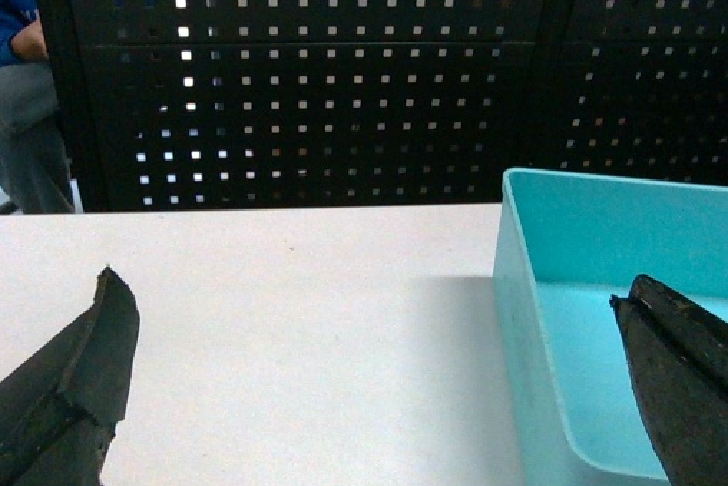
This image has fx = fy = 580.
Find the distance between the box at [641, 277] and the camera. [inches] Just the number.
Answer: 4.0
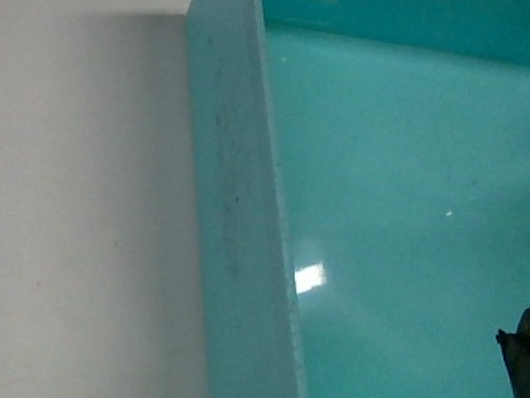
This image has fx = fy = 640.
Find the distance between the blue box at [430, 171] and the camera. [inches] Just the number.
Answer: 13.9
